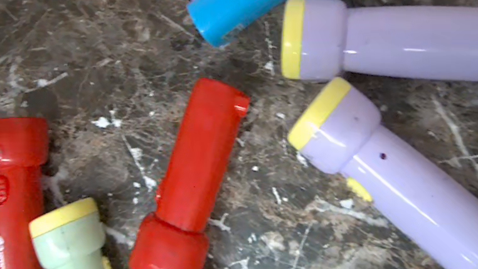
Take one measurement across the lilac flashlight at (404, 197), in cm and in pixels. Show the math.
Real size ≈ 3.5 cm
Edge pixels: (388, 218), (433, 163)
Apparent size = sqrt((433 - 388)^2 + (218 - 163)^2) = 71 px
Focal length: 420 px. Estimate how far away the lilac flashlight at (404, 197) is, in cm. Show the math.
Depth = focal length * real size / apparent size = 420 * 3.5 / 71 = 20.7 cm
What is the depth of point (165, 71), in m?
0.30
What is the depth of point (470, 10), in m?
0.22
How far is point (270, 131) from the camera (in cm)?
27.5
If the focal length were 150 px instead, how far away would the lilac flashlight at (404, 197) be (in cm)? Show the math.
Depth = focal length * real size / apparent size = 150 * 3.5 / 71 = 7.4 cm
